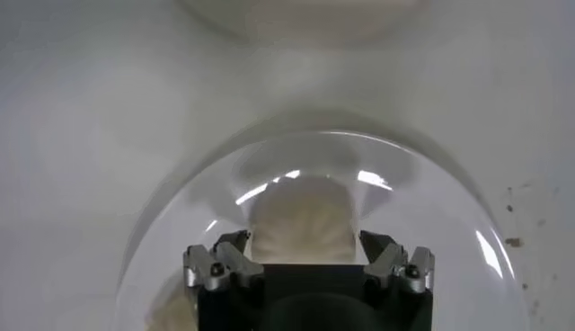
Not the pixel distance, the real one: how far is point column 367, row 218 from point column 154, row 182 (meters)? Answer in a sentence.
Between point column 367, row 218 and point column 154, row 182, the distance is 0.181 meters.
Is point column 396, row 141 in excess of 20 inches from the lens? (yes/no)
No.
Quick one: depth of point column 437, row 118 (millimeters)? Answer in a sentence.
In camera coordinates, point column 437, row 118 has a depth of 269 millimeters.
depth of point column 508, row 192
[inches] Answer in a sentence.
Relative to the camera, point column 508, row 192 sits at a depth of 10.6 inches.
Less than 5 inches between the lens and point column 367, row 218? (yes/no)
No.
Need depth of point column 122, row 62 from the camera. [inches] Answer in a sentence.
In camera coordinates, point column 122, row 62 has a depth of 10.0 inches.
